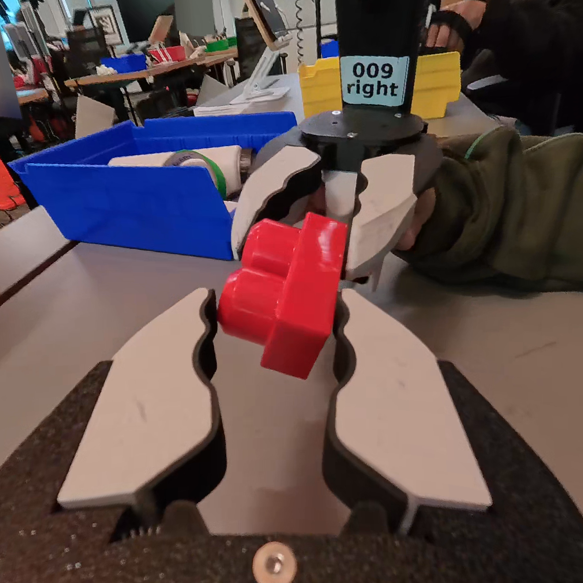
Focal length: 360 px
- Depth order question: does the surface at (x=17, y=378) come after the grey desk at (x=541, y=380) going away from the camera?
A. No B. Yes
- B
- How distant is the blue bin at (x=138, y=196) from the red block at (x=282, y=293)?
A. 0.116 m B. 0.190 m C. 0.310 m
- C
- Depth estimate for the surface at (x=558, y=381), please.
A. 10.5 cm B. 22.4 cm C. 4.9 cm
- B
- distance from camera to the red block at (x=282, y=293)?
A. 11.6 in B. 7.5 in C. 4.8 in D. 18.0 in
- C
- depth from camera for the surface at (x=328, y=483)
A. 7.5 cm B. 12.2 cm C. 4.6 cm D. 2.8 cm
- A
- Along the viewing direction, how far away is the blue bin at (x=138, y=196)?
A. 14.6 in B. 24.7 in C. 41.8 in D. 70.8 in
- A
